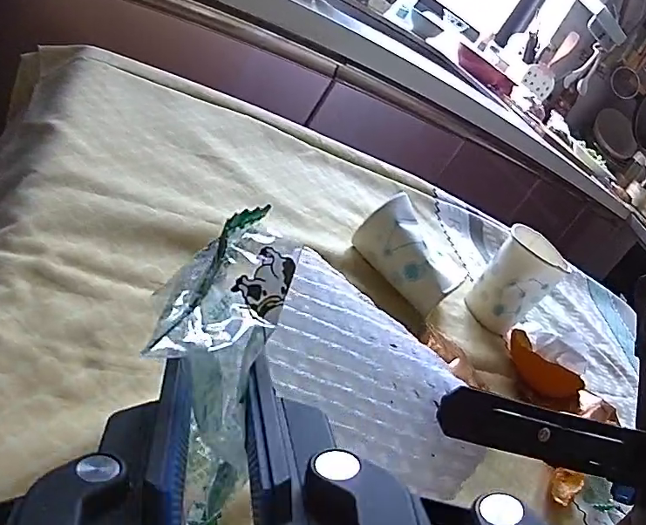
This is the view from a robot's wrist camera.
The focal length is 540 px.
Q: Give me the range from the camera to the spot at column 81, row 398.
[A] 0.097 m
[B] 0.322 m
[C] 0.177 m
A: [C] 0.177 m
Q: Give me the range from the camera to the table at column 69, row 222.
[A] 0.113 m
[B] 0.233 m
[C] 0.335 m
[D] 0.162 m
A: [B] 0.233 m
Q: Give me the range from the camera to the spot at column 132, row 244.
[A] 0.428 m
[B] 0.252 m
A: [B] 0.252 m
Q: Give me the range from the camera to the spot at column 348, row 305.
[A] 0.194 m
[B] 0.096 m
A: [A] 0.194 m
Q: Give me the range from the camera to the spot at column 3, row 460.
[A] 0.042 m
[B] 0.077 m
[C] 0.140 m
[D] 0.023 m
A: [C] 0.140 m
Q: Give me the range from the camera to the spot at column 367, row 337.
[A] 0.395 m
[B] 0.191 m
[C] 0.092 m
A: [B] 0.191 m
